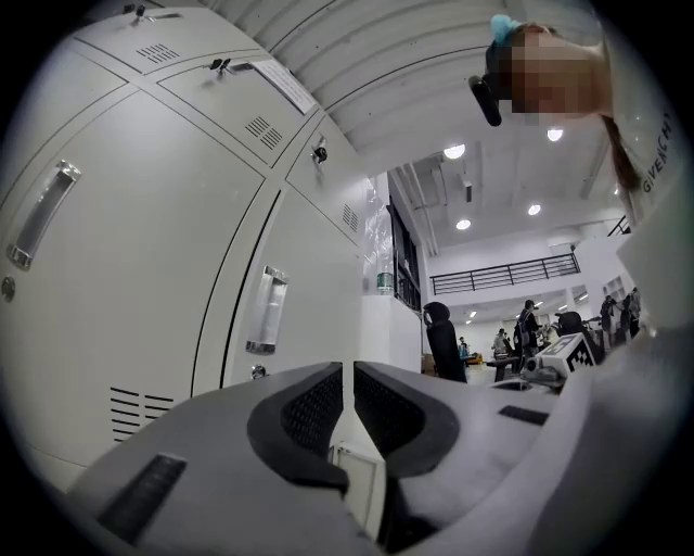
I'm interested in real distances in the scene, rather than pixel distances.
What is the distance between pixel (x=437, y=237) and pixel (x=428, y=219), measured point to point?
1.09 m
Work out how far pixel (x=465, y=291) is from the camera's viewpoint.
4.98 m
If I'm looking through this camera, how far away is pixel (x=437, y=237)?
5.47 m
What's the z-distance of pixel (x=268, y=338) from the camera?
0.19 m
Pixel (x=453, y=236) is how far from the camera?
5.29 m
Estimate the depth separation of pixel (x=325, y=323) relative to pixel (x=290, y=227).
0.04 m
